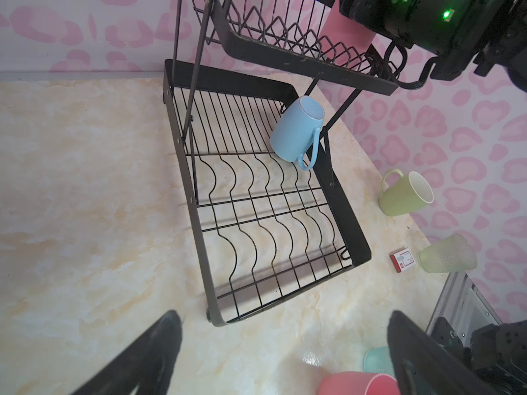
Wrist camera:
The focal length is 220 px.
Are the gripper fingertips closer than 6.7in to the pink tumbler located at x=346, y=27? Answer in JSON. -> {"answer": false}
